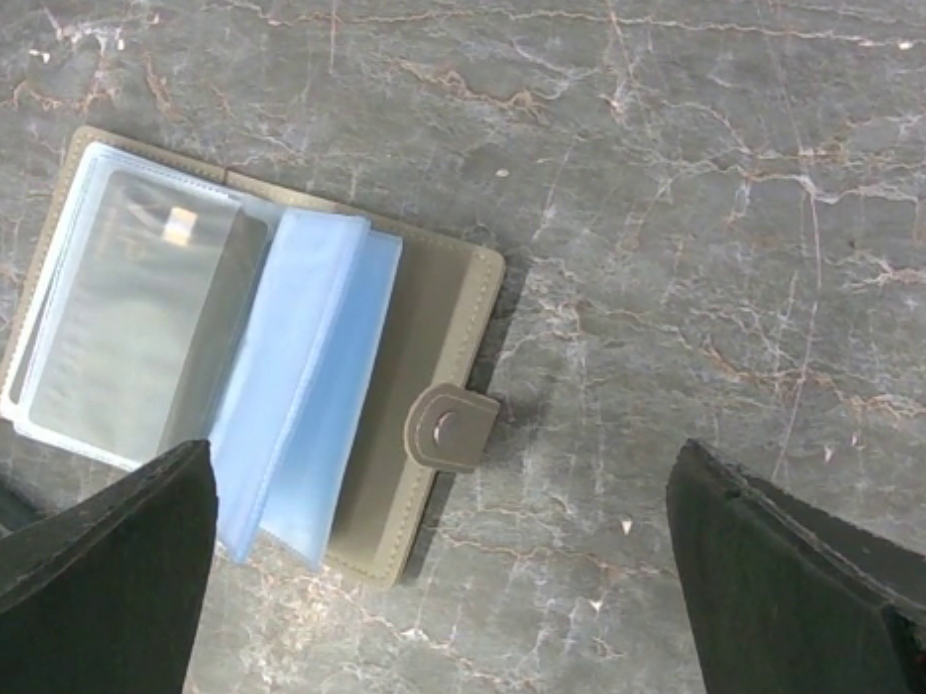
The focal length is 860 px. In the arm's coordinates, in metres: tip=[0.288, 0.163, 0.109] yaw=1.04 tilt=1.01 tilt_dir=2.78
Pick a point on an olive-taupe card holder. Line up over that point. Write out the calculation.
Olive-taupe card holder: pixel (427, 421)
Going straight down, the gripper lands at: (538, 450)
Gap right in the image ≈ -0.023 m
Gap up in the image ≈ 0.009 m
Image right, in the arm's axes = (cos(yaw), sin(yaw)) = (cos(1.04), sin(1.04)) = (0.506, 0.862)
Image up, in the arm's axes = (-sin(yaw), cos(yaw)) = (-0.862, 0.506)
Move = gap right × image right + gap up × image up = -0.023 × (0.506, 0.862) + 0.009 × (-0.862, 0.506) = (-0.019, -0.015) m
New position = tip + move = (0.288, 0.163) + (-0.019, -0.015) = (0.269, 0.148) m
Distance to move = √((-0.019)² + (-0.015)²) = 0.024 m
Lined up before moving (within 0.02 m)? 0.024 ≥ 0.02, so no
